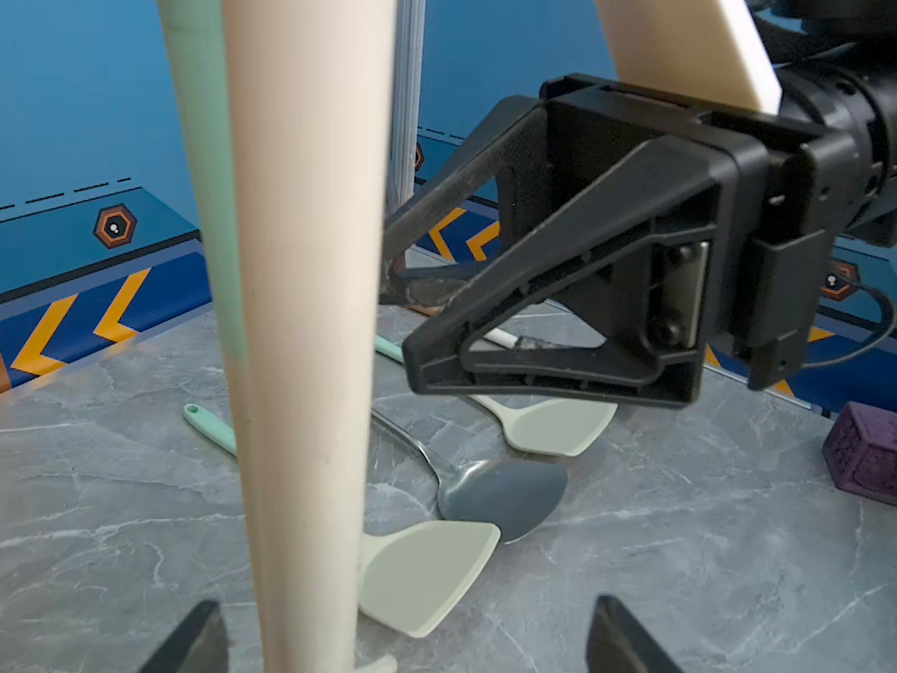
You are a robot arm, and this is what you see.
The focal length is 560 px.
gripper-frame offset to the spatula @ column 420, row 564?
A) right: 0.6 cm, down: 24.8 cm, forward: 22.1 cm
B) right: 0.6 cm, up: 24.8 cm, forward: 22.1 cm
A
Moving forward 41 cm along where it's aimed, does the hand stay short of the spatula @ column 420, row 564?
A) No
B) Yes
A
